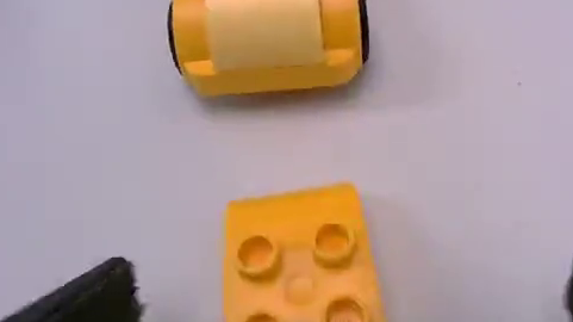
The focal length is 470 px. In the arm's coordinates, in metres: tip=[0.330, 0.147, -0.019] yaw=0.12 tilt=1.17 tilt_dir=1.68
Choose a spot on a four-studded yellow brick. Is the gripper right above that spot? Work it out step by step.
Four-studded yellow brick: at (309, 297)
Where the gripper would land: (355, 282)
Error right in the picture ≈ -0.009 m
Error up in the picture ≈ -0.003 m
Picture right, in the arm's axes = (cos(yaw), sin(yaw)) = (cos(0.12), sin(0.12)) = (0.993, 0.120)
Picture up, in the arm's axes = (-sin(yaw), cos(yaw)) = (-0.120, 0.993)
Move = error right × picture right + error up × picture up = -0.009 × (0.993, 0.120) + (-0.003) × (-0.120, 0.993) = (-0.009, -0.004) m
Goal = tip + move = (0.330, 0.147) + (-0.009, -0.004) = (0.321, 0.143) m
Length of the move = √((-0.009)² + (-0.004)²) = 0.010 m
Lined up (within 0.02 m)? 0.010 < 0.02, so yes
